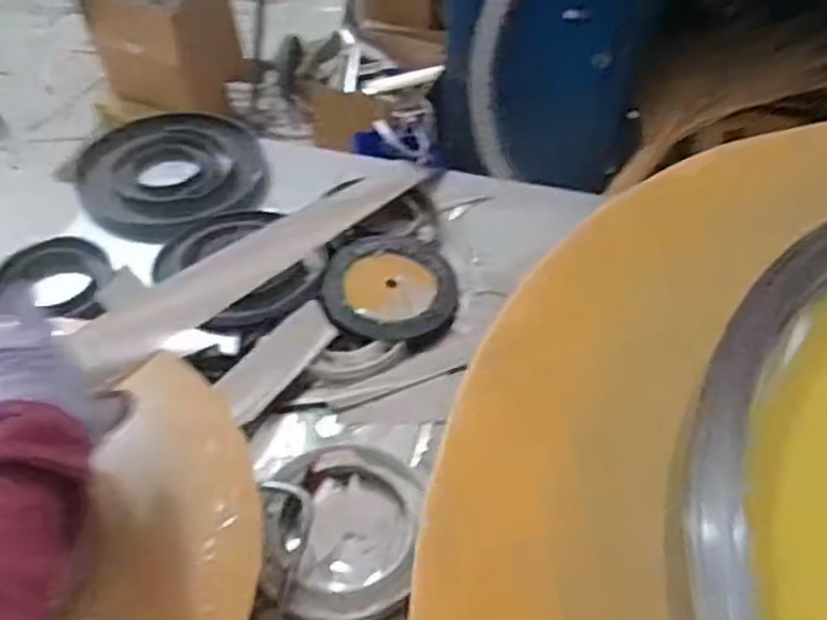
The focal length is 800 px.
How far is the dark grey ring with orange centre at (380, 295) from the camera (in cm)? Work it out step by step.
Edge pixels: (318, 290), (458, 290)
True span ≈ 12.7 cm
Apparent span = 458 − 318 = 140 px
Depth = focal length × true span ÷ apparent span = 800 × 12.7 ÷ 140 = 72.6 cm
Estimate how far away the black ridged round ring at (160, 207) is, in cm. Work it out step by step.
Edge pixels: (83, 207), (258, 137)
True span ≈ 19.9 cm
Apparent span = √((258 − 83)² + (207 − 137)²) = 188 px
Depth = focal length × true span ÷ apparent span = 800 × 19.9 ÷ 188 = 84.7 cm
